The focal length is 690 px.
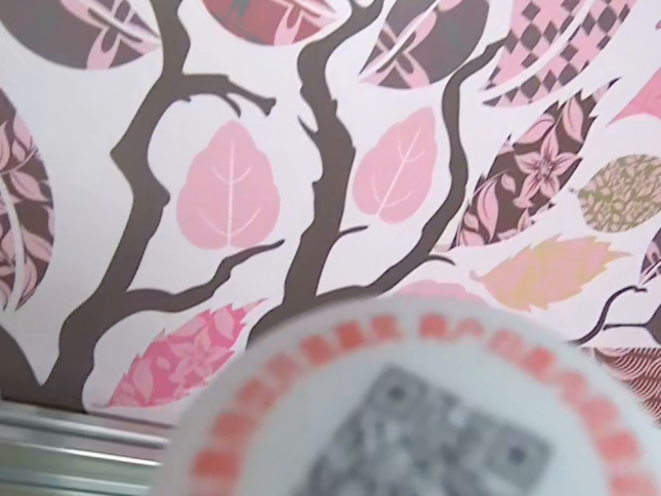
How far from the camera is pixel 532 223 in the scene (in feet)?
1.25

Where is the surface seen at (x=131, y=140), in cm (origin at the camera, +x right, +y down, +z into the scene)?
(-8.1, -4.2, 29.5)

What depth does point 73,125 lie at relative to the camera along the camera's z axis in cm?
28.5

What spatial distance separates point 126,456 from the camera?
320 mm

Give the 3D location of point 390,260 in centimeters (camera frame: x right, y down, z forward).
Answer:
(3.4, 0.6, 36.1)

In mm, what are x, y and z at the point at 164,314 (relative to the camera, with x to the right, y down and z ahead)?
(-76, 29, 331)

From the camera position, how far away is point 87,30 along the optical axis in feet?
0.90

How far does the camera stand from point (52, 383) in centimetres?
32.6

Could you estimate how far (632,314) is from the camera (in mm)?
438

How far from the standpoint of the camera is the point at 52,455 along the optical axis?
0.30m

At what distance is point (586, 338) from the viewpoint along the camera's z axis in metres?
0.43

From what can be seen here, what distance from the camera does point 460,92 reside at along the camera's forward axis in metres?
0.33
